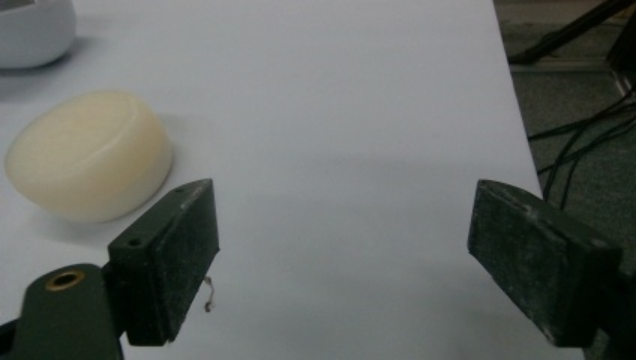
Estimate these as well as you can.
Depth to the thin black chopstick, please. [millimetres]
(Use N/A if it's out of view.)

N/A

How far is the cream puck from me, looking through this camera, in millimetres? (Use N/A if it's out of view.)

134

